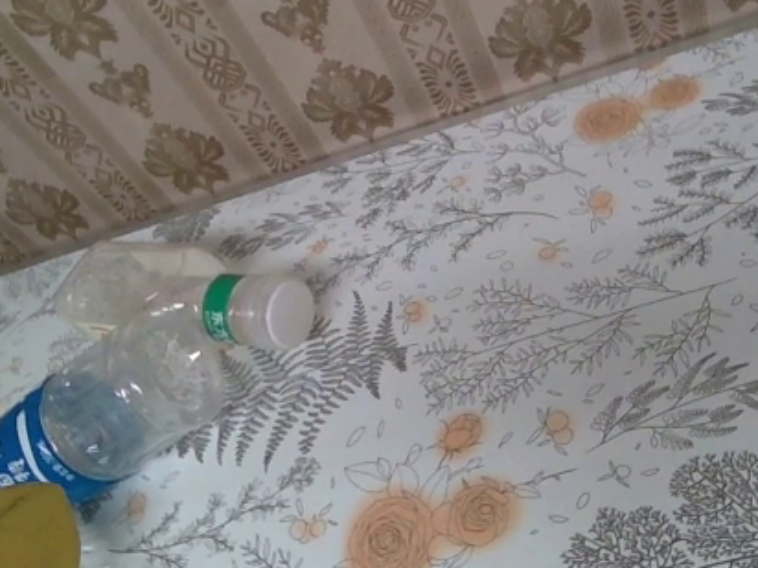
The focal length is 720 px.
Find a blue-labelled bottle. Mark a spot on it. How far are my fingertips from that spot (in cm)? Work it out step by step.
Where the fingertips would meet: at (432, 511), depth ≈ 9.3 cm
Blue-labelled bottle: at (149, 385), depth ≈ 36.1 cm
Forward = object depth - fingertip depth = 36.1 - 9.3 = 26.8 cm
Right of the fingertips ≈ -13.9 cm
Down from the fingertips ≈ 3.8 cm
Distance = sqrt(forward^2 + right^2 + down^2) = sqrt(26.8^2 + (-13.9)^2 + 3.8^2) = 30.4 cm
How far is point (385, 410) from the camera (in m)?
0.36
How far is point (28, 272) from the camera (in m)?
0.58
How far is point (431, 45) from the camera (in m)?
0.48
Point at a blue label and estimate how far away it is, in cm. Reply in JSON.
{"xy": [19, 451], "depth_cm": 35.6}
